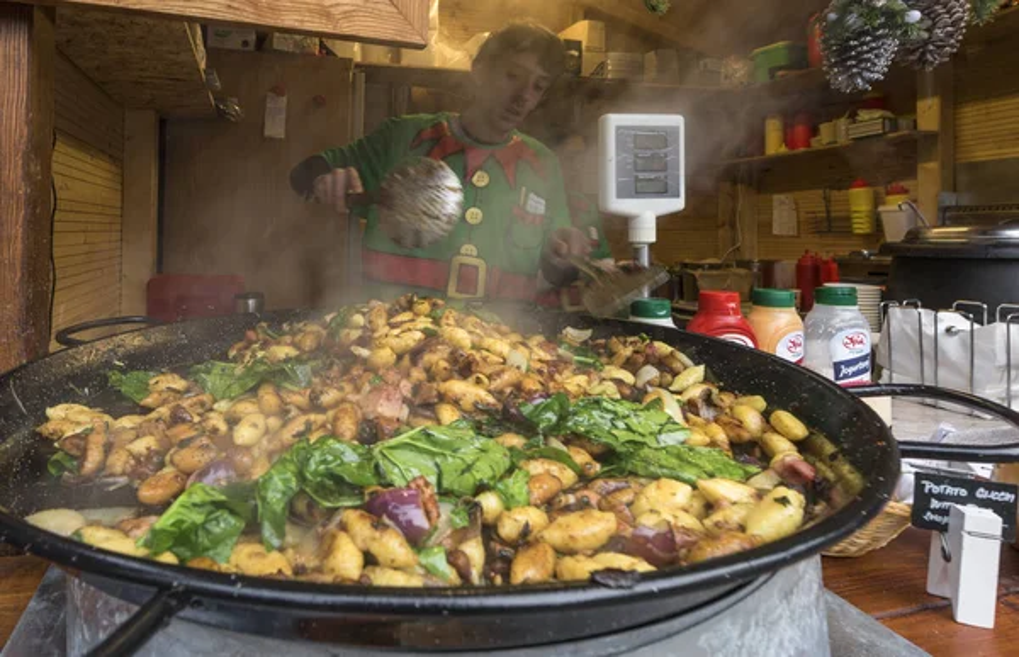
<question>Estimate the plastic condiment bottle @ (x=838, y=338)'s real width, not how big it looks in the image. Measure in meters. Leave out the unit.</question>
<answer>0.101</answer>
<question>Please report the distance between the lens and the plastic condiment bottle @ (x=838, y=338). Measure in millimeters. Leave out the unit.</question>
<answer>1475</answer>
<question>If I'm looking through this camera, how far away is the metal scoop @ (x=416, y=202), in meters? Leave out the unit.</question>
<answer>2.003</answer>
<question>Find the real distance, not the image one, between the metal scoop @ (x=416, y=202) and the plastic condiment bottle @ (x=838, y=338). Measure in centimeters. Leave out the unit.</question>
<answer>93.2</answer>
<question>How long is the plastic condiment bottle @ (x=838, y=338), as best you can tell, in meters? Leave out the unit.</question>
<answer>0.159</answer>
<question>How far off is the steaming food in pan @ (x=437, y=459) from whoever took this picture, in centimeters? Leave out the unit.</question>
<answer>101.9</answer>
